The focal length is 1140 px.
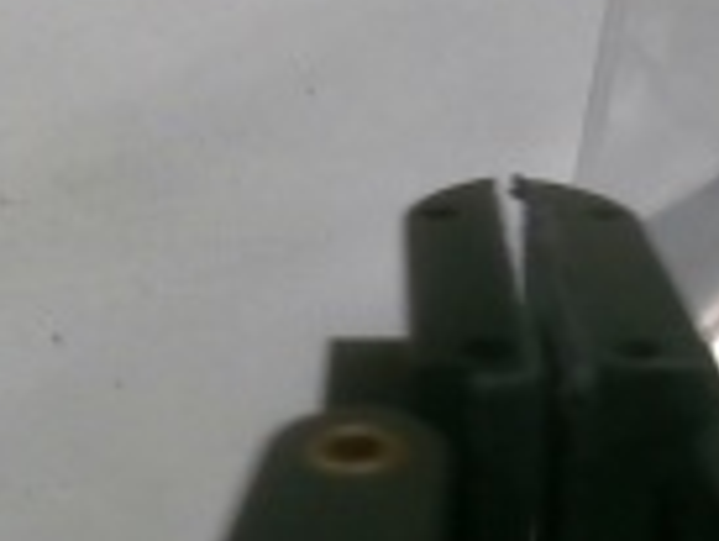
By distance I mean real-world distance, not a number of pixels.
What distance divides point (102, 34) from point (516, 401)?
0.15 m

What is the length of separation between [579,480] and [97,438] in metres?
0.10

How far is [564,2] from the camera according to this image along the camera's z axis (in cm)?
21.3

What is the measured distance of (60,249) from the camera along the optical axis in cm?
18.8

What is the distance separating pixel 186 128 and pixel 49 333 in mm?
44

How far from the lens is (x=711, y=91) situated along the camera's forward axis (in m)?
0.20

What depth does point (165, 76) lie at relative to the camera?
8.15 inches

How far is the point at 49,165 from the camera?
0.647 feet

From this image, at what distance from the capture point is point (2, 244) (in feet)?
0.62

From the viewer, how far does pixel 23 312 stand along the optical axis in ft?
0.59

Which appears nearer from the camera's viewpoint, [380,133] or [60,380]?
[60,380]

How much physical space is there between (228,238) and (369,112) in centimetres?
3.5

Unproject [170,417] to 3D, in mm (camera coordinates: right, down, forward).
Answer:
(-28, 22, 170)

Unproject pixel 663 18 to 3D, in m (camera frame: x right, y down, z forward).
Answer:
(0.055, -0.045, 0.207)

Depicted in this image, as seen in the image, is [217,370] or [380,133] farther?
[380,133]

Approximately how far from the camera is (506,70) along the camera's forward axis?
0.20 metres

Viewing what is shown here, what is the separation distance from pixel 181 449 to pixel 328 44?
3.20 inches

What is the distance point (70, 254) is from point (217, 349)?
0.03 m

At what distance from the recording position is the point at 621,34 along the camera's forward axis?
0.680 feet

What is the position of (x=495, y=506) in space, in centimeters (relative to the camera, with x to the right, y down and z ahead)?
(1.1, 1.8, 8.6)
